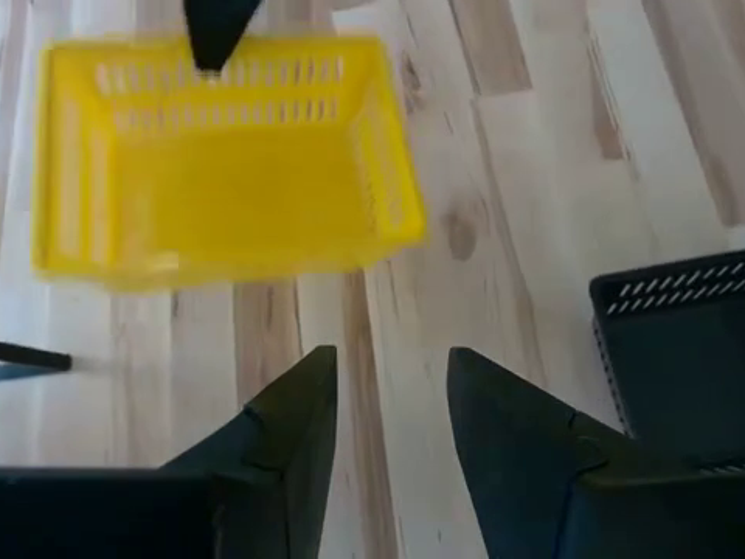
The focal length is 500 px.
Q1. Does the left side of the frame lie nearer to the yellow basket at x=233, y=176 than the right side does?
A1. yes

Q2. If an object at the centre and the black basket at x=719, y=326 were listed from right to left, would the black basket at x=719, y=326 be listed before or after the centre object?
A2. before

